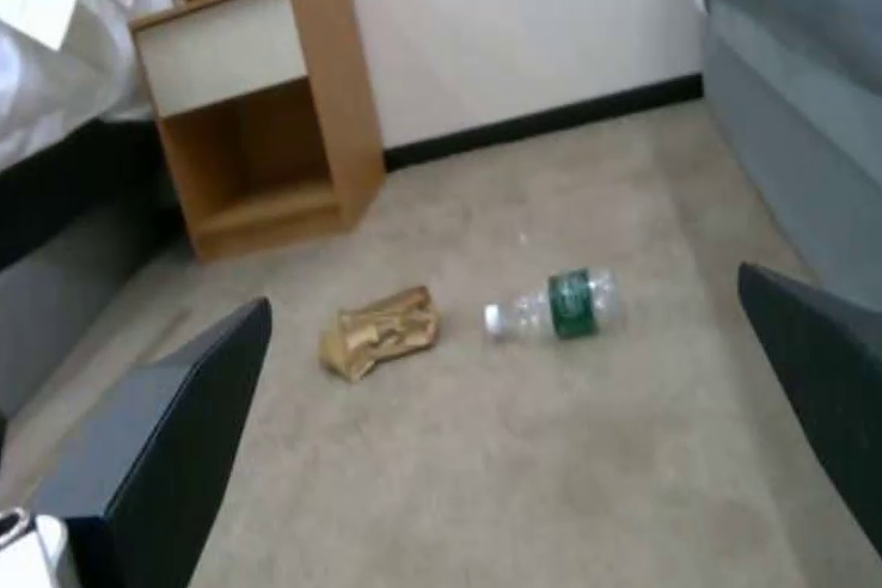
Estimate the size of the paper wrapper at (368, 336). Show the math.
Actual size ≈ 17.5 cm
Edge pixels: (321, 359), (434, 306)
Apparent size = √((434 - 321)² + (359 - 306)²) = 125 px
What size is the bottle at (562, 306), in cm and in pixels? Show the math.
Actual size ≈ 18.3 cm
Edge pixels: (484, 321), (619, 296)
Apparent size = √((619 - 484)² + (321 - 296)²) = 137 px
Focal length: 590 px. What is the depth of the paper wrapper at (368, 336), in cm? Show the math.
Distance from the camera = focal length · actual size / apparent size = 590 · 17.5 / 125 = 82.6 cm
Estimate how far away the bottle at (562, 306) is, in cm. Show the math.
Distance from the camera = focal length · actual size / apparent size = 590 · 18.3 / 137 = 78.8 cm
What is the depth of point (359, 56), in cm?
148.9
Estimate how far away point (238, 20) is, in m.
1.202
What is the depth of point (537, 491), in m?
0.592
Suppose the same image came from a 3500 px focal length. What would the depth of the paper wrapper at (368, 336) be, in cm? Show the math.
Distance from the camera = focal length · actual size / apparent size = 3500 · 17.5 / 125 = 490.0 cm
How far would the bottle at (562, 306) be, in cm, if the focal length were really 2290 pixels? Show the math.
Distance from the camera = focal length · actual size / apparent size = 2290 · 18.3 / 137 = 305.9 cm
